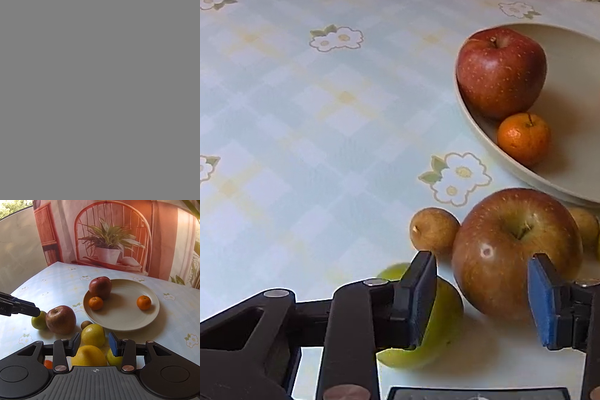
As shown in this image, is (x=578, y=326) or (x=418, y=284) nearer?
(x=578, y=326)

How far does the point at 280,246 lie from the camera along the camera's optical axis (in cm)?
24.1

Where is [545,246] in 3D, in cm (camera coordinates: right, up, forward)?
(6.4, -2.2, 19.4)

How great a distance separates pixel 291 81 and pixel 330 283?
160mm

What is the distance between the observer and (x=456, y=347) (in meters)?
0.220

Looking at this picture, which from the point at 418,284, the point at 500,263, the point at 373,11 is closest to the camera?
the point at 418,284

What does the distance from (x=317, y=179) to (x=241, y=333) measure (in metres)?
0.185

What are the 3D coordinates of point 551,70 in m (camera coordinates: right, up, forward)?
(0.126, 0.108, 0.357)

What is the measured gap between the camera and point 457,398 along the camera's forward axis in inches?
2.48

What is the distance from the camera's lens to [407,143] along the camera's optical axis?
0.975 feet

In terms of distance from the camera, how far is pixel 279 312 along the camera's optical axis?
0.093 metres

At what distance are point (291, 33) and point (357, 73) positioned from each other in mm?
76

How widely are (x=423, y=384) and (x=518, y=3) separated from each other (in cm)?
39.8

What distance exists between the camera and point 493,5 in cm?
42.9

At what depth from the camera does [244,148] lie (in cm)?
27.7

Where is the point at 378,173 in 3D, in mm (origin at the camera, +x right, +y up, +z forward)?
(-13, 16, 280)

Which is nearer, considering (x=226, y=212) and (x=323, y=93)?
(x=226, y=212)

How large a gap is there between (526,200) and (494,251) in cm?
3.2

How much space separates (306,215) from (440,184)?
8.4cm

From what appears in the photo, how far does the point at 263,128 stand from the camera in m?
0.289

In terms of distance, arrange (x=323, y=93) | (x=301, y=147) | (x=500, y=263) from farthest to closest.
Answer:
(x=323, y=93) → (x=301, y=147) → (x=500, y=263)

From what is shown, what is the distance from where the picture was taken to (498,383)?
0.210m
